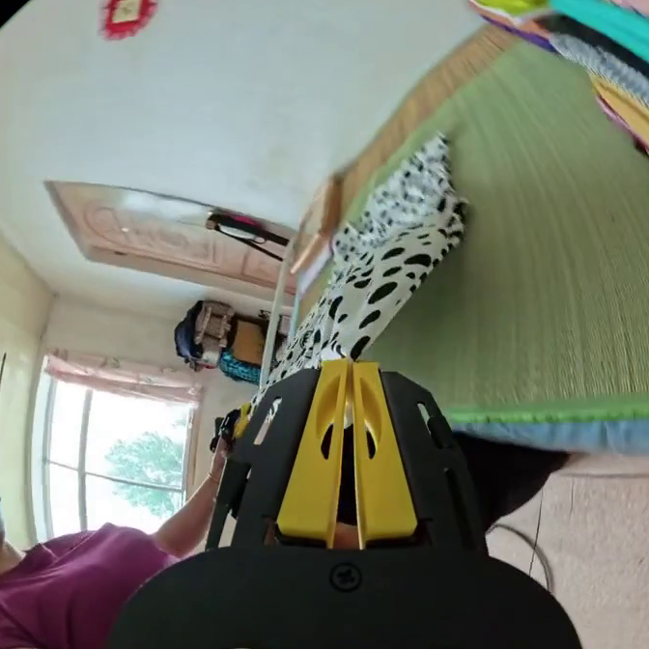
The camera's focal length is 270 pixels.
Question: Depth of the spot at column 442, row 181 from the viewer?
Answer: 17.0 inches or so.

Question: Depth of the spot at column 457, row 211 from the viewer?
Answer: Depth: 14.8 inches.

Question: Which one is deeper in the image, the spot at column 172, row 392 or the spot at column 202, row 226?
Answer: Farther: the spot at column 172, row 392

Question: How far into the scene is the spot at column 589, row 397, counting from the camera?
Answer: Maybe 6.1 inches.

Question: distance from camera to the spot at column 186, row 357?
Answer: 91.8 inches or so.

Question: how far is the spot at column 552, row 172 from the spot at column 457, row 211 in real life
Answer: It comes to 6.3 inches.

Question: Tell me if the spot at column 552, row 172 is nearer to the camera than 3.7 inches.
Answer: no

